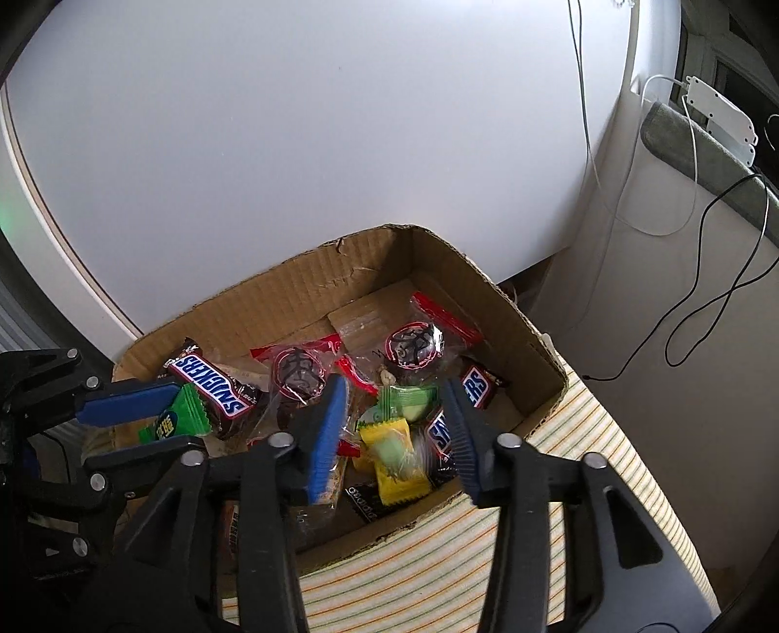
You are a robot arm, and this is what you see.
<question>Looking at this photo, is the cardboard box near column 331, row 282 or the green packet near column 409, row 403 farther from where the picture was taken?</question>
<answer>cardboard box</answer>
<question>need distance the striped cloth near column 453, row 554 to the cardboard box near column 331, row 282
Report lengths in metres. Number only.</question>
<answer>0.208</answer>
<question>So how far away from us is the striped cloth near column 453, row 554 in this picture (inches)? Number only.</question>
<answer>5.2</answer>
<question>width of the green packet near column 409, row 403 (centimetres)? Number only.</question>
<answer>2.1</answer>
